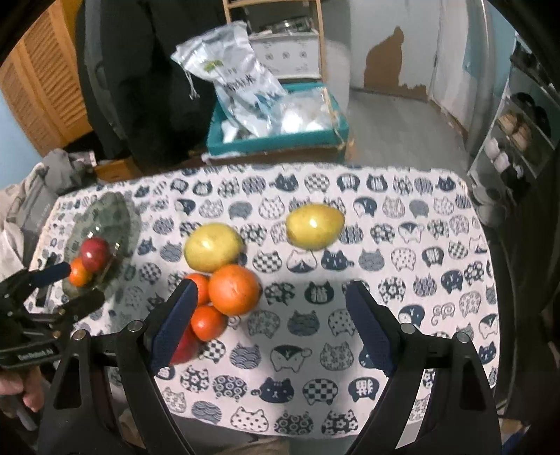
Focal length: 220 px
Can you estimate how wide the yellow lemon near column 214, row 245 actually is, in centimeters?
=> ~7.7 cm.
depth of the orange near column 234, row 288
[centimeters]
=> ~23.7 cm.
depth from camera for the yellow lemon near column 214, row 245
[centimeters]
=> ~25.8 cm.
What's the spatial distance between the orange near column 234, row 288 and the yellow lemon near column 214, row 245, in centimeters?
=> ~5.8 cm.
